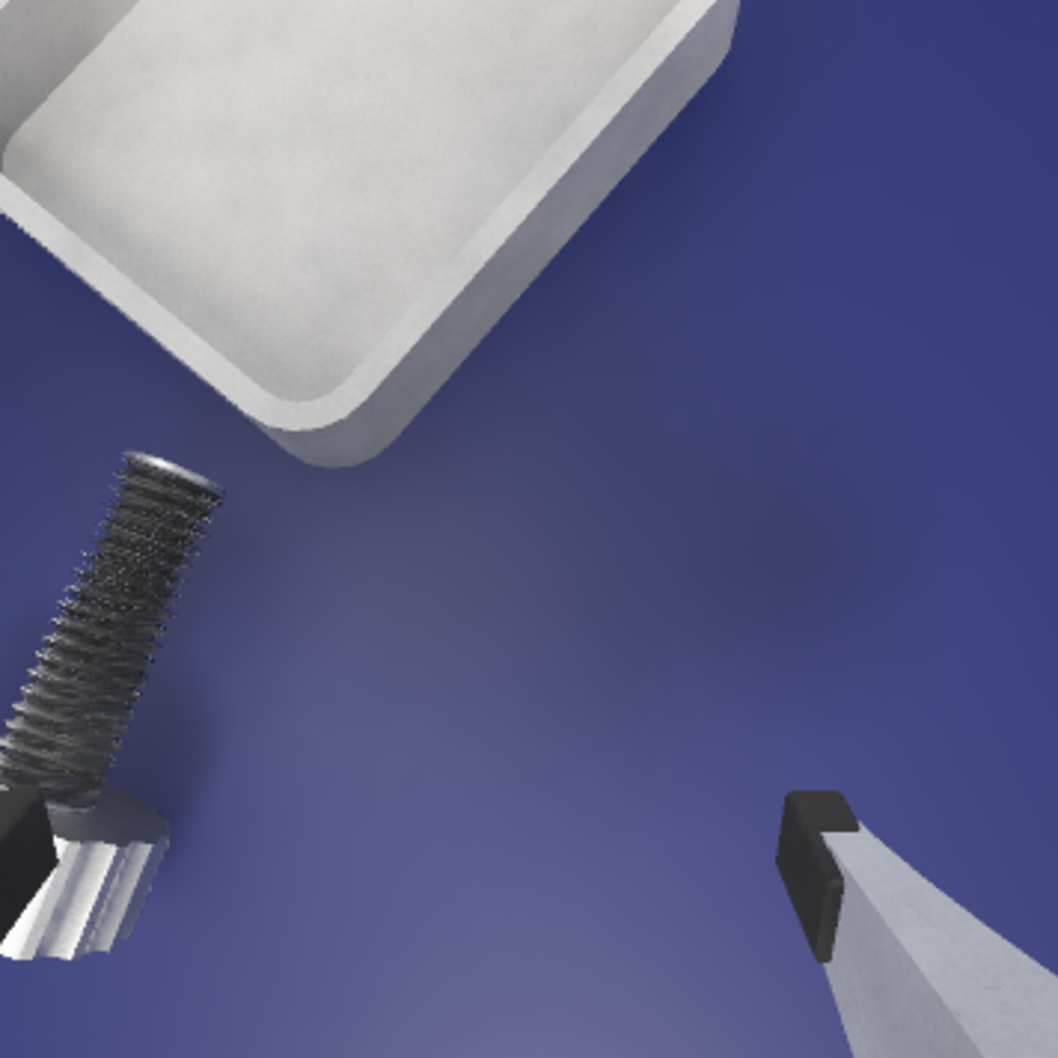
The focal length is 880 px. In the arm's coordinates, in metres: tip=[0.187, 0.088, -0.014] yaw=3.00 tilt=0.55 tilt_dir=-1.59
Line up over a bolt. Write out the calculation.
Bolt: pixel (66, 732)
Going straight down, the gripper lands at: (476, 788)
Error right in the picture ≈ -0.066 m
Error up in the picture ≈ 0.011 m
Picture right, in the arm's axes = (cos(yaw), sin(yaw)) = (cos(3.00), sin(3.00)) = (-0.990, 0.141)
Picture up, in the arm's axes = (-sin(yaw), cos(yaw)) = (-0.141, -0.990)
Move = error right * picture right + error up * picture up = -0.066 * (-0.990, 0.141) + 0.011 * (-0.141, -0.990) = (0.064, -0.020) m
New position = tip + move = (0.187, 0.088) + (0.064, -0.020) = (0.251, 0.068) m
Length of the move = sqrt(0.064^2 + (-0.020)^2) = 0.067 m
Already lined up (within 0.02 m)? 0.067 >= 0.02, so no
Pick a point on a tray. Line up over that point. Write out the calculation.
Tray: pixel (334, 105)
Going straight down, the gripper lands at: (476, 788)
Error right in the picture ≈ -0.032 m
Error up in the picture ≈ 0.150 m
Picture right, in the arm's axes = (cos(yaw), sin(yaw)) = (cos(3.00), sin(3.00)) = (-0.990, 0.141)
Picture up, in the arm's axes = (-sin(yaw), cos(yaw)) = (-0.141, -0.990)
Move = error right * picture right + error up * picture up = -0.032 * (-0.990, 0.141) + 0.150 * (-0.141, -0.990) = (0.011, -0.153) m
New position = tip + move = (0.187, 0.088) + (0.011, -0.153) = (0.198, -0.065) m
Length of the move = sqrt(0.011^2 + (-0.153)^2) = 0.153 m
Already lined up (within 0.02 m)? 0.153 >= 0.02, so no
